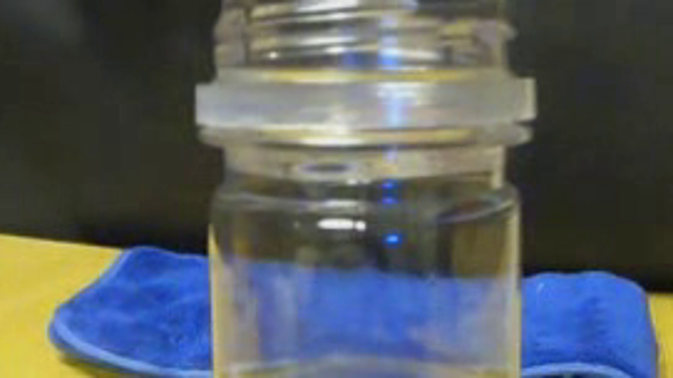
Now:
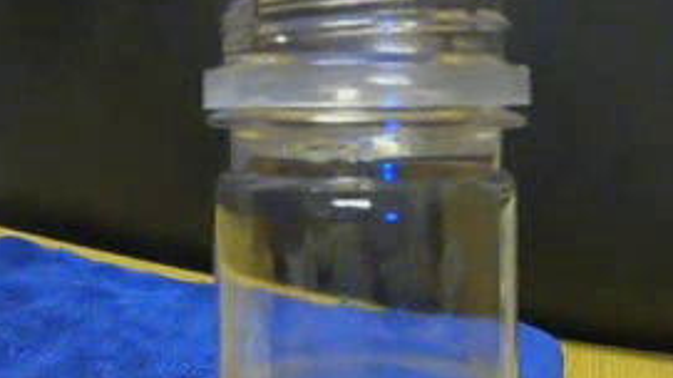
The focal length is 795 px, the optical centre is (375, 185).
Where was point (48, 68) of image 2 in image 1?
[152, 95]
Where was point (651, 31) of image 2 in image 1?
out of view
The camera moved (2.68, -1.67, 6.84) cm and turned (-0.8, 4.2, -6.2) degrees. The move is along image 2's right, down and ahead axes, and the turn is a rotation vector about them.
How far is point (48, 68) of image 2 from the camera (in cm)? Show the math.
In image 1: (152, 95)
Lens distortion: too large to triangulate
Depth ~ 59.8 cm
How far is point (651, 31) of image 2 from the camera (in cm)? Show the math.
In image 1: out of view, so can't triangulate
Depth ~ 45.5 cm
